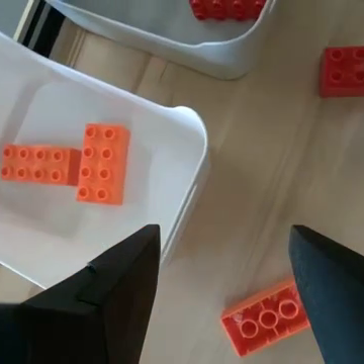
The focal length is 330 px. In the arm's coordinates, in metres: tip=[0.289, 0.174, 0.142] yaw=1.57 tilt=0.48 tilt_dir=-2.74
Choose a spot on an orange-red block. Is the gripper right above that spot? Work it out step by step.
Orange-red block: at (266, 318)
Spot straight below the gripper: (253, 226)
Offset right in the image ≈ 0.008 m
Offset up in the image ≈ -0.066 m
Image right, in the arm's axes = (cos(yaw), sin(yaw)) = (cos(1.57), sin(1.57)) = (0.001, 1.000)
Image up, in the arm's axes = (-sin(yaw), cos(yaw)) = (-1.000, 0.001)
Move = offset right · image right + offset up · image up = 0.008 · (0.001, 1.000) + (-0.066) · (-1.000, 0.001) = (0.066, 0.008) m
Target = tip + move = (0.289, 0.174) + (0.066, 0.008) = (0.355, 0.182) m
Length of the move = √(0.066² + 0.008²) = 0.066 m
Lined up (within 0.02 m)? 0.066 ≥ 0.02, so no
